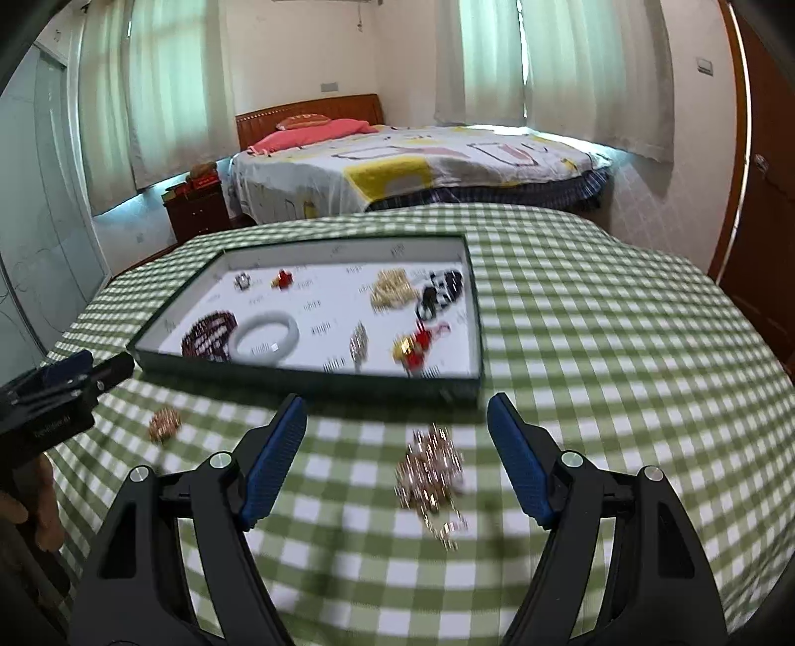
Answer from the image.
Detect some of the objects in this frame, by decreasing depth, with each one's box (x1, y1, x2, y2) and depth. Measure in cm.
1. red pillow: [276, 113, 331, 131], 191.4 cm
2. red pillow: [247, 119, 379, 155], 179.7 cm
3. bed: [231, 94, 610, 224], 63.2 cm
4. red and gold ornament: [271, 270, 293, 290], 33.5 cm
5. brown hair tie: [181, 312, 238, 361], 26.8 cm
6. green and white tray: [128, 235, 483, 404], 25.0 cm
7. silver hair clip: [349, 322, 368, 371], 24.7 cm
8. white bangle: [228, 311, 300, 366], 24.6 cm
9. red and gold ornament: [393, 321, 450, 373], 22.8 cm

